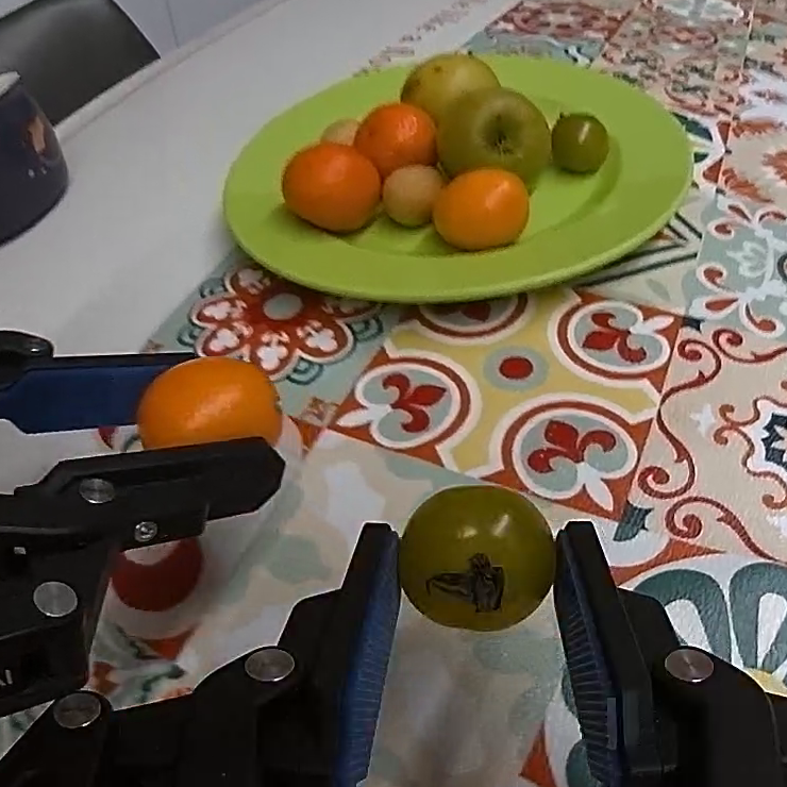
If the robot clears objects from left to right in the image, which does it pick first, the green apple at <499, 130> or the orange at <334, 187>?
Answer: the orange
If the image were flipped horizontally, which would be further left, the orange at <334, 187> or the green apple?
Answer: the green apple
